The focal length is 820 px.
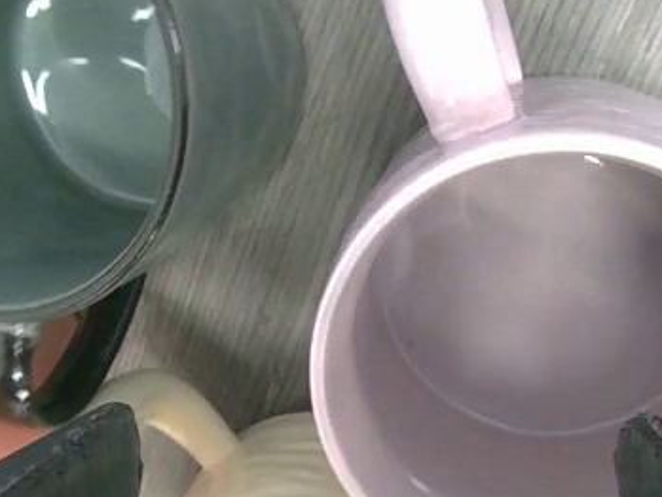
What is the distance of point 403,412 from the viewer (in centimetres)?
20.2

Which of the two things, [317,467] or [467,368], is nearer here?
[317,467]

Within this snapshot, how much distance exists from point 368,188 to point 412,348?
0.157ft

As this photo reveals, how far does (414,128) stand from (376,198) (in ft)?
0.248

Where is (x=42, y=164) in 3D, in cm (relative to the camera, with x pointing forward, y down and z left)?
(23.5, -2.3, 7.9)

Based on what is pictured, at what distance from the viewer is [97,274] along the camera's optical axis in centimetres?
17.1

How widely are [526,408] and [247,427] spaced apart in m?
0.087

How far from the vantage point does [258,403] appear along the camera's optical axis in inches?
10.00

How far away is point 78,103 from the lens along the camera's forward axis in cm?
23.9

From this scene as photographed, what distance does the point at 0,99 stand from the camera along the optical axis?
22.9 cm

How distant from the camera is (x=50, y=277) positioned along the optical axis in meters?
0.177

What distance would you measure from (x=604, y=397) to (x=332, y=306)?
0.387 feet

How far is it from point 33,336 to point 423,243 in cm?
10.5

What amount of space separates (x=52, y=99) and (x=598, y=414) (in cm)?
17.8

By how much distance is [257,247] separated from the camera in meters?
0.243

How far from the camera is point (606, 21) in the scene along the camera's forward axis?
207 millimetres

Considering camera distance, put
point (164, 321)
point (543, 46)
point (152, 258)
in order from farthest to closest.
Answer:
point (164, 321) → point (543, 46) → point (152, 258)

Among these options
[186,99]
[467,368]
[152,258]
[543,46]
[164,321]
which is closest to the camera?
[186,99]

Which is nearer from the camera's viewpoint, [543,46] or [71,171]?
[543,46]

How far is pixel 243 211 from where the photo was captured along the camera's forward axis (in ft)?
0.793

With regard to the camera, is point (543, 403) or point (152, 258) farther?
point (543, 403)

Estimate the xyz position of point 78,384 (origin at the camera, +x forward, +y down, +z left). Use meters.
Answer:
(0.198, 0.033, 0.060)

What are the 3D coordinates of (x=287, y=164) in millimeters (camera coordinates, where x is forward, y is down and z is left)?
(235, -23, 12)
